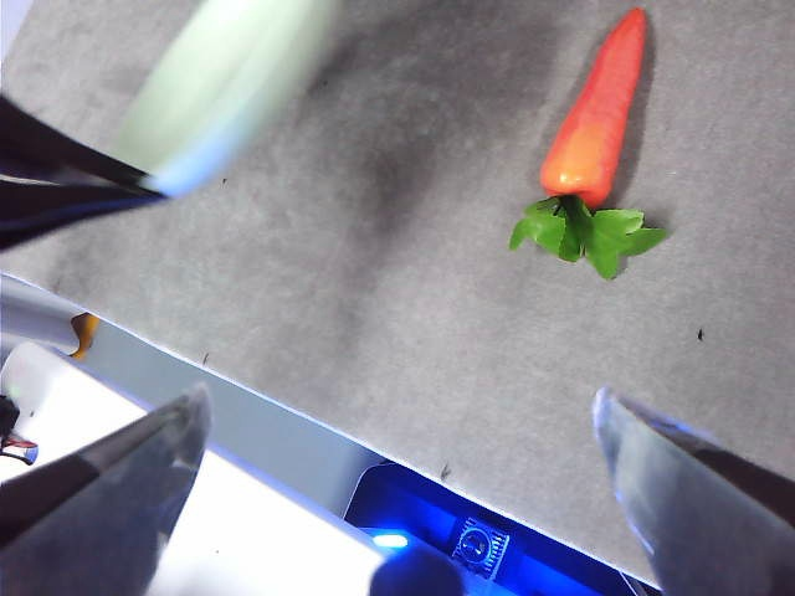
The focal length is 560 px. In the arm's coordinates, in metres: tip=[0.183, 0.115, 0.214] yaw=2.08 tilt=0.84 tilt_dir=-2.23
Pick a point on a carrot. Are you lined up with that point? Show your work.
Carrot: at (578, 170)
Spot straight below the gripper: (554, 473)
Error right in the image ≈ 0.035 m
Error up in the image ≈ 0.159 m
Image right, in the arm's axes = (cos(yaw), sin(yaw)) = (cos(2.08), sin(2.08)) = (-0.487, 0.873)
Image up, in the arm's axes = (-sin(yaw), cos(yaw)) = (-0.873, -0.487)
Move = error right × image right + error up × image up = 0.035 × (-0.487, 0.873) + 0.159 × (-0.873, -0.487) = (-0.156, -0.047) m
Goal = tip + move = (0.183, 0.115) + (-0.156, -0.047) = (0.027, 0.068) m
Length of the move = √((-0.156)² + (-0.047)²) = 0.163 m
Lined up (within 0.02 m)? 0.163 ≥ 0.02, so no
